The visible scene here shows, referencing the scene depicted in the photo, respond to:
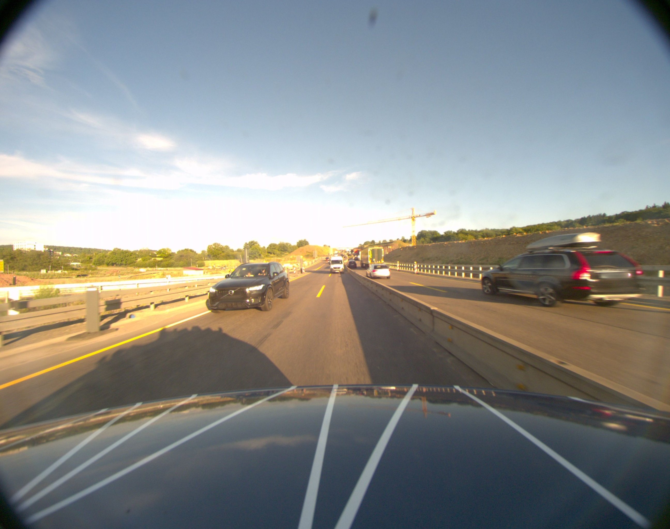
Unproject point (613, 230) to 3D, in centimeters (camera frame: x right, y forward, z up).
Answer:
(2147, 1823, 282)

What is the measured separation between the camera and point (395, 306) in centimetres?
752

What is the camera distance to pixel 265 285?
26.8 ft

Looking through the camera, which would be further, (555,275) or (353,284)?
(353,284)

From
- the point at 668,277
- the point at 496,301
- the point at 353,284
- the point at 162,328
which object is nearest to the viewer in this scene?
the point at 668,277

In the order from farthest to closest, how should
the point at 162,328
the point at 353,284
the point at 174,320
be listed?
the point at 353,284
the point at 174,320
the point at 162,328

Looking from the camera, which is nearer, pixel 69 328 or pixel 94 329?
pixel 94 329

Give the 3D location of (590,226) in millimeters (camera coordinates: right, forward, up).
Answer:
(21869, 20212, 3442)

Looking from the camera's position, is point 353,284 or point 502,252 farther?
point 502,252

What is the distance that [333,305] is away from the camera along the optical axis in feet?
31.4

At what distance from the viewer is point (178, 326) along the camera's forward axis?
7050 mm

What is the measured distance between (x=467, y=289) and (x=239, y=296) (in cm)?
1225

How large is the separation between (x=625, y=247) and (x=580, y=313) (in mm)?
2415

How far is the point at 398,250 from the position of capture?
258 feet

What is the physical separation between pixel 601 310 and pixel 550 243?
22.0 m

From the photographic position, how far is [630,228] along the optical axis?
17.3 metres

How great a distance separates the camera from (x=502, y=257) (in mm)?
26878

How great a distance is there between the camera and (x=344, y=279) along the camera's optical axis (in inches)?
981

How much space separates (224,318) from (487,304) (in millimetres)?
9375

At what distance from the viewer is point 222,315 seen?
815 cm

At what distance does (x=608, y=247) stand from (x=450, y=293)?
255 inches

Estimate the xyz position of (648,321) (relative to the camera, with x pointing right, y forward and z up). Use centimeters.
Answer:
(792, 597, -138)

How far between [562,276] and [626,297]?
5.20 ft
